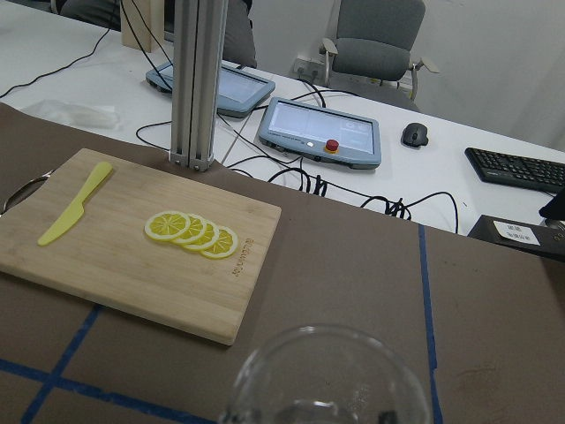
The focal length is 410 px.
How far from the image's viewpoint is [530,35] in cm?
218.2

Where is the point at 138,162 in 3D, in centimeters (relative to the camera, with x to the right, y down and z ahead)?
(-23.4, -7.8, 65.7)

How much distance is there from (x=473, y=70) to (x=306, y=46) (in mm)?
973

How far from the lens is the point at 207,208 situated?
0.594 metres

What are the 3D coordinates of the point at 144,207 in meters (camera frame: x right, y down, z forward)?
(-0.195, -0.005, 0.572)

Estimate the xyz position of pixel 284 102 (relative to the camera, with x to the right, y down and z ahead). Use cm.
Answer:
(0.3, -29.2, 109.6)

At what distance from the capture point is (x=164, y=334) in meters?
0.455

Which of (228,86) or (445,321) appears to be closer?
(445,321)

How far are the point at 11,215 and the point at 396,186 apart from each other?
749mm

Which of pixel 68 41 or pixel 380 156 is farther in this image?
pixel 68 41

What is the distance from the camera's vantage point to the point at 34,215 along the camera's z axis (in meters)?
0.522

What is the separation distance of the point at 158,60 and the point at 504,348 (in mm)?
1129

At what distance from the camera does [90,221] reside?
533 millimetres

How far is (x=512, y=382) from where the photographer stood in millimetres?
497

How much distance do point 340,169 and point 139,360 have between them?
25.59 inches

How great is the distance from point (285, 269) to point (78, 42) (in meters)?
1.048

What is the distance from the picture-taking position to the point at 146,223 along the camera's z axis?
1.789 feet

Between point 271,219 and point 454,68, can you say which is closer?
point 271,219

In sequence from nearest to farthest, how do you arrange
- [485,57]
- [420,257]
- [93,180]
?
[93,180] < [420,257] < [485,57]

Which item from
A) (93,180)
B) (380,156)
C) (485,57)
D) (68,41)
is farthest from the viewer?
(485,57)

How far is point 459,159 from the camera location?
1108 millimetres

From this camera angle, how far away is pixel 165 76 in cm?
108.1

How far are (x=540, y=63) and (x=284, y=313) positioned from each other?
8.025 ft
